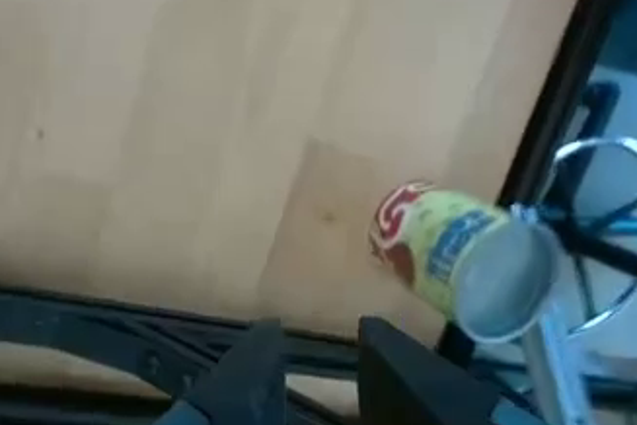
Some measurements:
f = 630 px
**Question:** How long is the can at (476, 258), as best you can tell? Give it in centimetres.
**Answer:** 10cm.

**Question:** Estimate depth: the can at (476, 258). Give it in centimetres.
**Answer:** 30cm.

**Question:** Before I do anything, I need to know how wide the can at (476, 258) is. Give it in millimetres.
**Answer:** 56mm.

